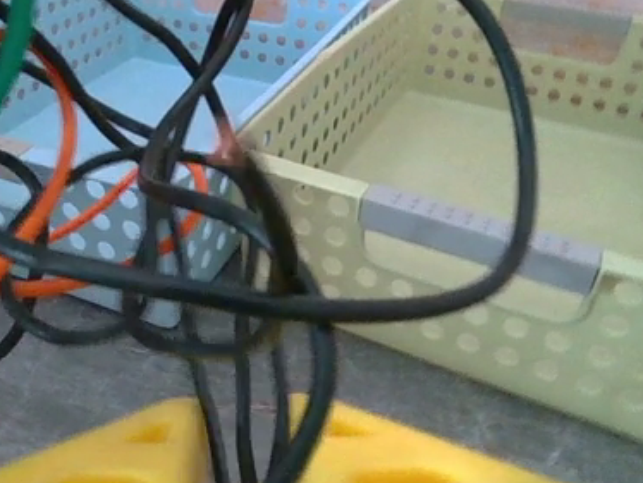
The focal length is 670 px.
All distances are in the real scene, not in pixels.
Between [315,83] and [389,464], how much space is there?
11.33 inches

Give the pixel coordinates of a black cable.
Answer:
(325, 368)

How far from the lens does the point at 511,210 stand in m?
0.39

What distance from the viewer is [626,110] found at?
46.7cm

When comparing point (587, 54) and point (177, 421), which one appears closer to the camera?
point (177, 421)

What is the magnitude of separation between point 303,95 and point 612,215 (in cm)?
19.2

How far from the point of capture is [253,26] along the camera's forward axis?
1.607 ft

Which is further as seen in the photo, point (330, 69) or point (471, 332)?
point (330, 69)

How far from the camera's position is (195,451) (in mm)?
78

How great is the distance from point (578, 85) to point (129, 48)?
338 millimetres

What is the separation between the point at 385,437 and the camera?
8.0 centimetres

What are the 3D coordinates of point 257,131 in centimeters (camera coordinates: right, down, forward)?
(-2.9, -4.9, 29.2)

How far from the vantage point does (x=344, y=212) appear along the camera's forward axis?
261 millimetres

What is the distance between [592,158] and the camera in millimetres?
450

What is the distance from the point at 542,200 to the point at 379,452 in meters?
0.35

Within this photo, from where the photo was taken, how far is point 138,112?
0.46 m

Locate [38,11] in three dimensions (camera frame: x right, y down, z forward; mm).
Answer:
(-190, -155, 421)

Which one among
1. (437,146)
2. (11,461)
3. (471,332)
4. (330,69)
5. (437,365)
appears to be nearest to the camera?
(11,461)
